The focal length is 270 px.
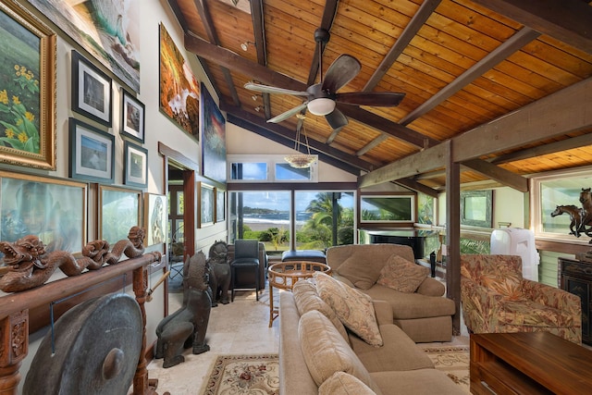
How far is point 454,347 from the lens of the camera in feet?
9.41

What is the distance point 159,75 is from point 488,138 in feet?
11.5

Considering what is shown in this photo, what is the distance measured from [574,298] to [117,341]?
369 centimetres

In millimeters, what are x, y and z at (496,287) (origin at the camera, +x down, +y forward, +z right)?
(1048, 3137, 2338)

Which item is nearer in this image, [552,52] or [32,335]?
[32,335]

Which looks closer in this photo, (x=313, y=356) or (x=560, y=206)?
(x=313, y=356)

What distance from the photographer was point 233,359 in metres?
2.66

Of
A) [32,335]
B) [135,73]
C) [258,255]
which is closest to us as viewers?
[32,335]

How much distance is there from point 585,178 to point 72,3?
520 centimetres

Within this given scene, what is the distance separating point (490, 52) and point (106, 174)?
310 cm

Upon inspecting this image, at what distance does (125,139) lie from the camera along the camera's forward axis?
2.24 metres

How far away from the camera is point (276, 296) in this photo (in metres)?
4.52

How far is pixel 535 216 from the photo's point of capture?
12.7ft

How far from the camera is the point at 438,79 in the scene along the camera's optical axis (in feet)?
8.92

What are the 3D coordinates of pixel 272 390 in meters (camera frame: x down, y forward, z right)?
(1.57, 2.18, -0.19)

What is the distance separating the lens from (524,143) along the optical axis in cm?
226

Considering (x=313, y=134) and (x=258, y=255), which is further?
(x=313, y=134)

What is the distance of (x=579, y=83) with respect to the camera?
1816mm

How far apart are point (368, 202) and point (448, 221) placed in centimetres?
390

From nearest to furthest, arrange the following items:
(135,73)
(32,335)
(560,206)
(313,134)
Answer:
(32,335) < (135,73) < (560,206) < (313,134)

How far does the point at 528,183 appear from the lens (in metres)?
3.98

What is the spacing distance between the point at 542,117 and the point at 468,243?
3729 millimetres

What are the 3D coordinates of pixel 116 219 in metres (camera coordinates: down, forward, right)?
(0.17, 2.08, -1.39)
